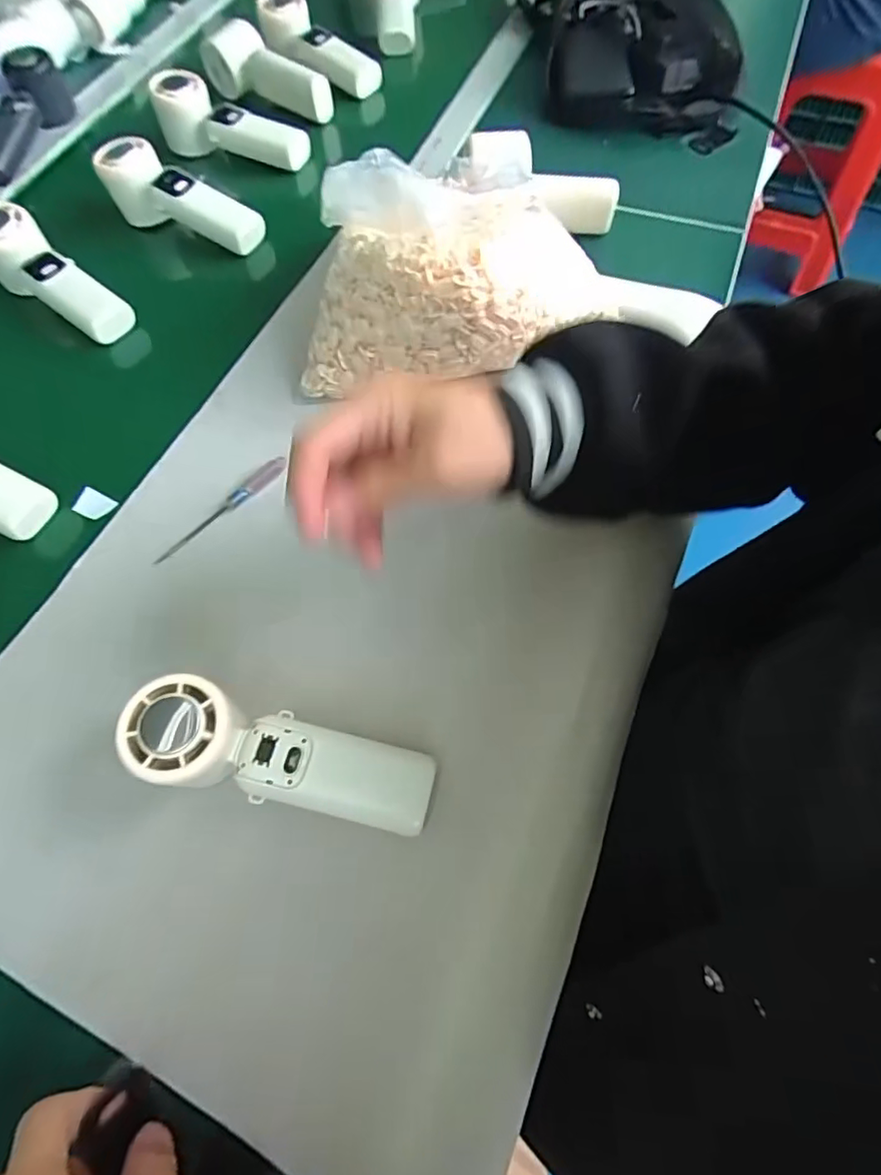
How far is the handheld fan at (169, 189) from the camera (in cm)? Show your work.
Endpoints: (94, 153), (249, 255)
True size: about 18.0 cm
Size in pixels = sqrt((249 - 94)^2 + (255 - 153)^2) = 186 px
Focal length: about 560 px
Distance from the camera = focal length * true size / size in pixels = 560 * 18.0 / 186 = 54.2 cm
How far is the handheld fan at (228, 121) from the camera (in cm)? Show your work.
Endpoints: (148, 81), (305, 165)
True size: about 19.2 cm
Size in pixels = sqrt((305 - 148)^2 + (165 - 81)^2) = 178 px
Distance from the camera = focal length * true size / size in pixels = 560 * 19.2 / 178 = 60.4 cm
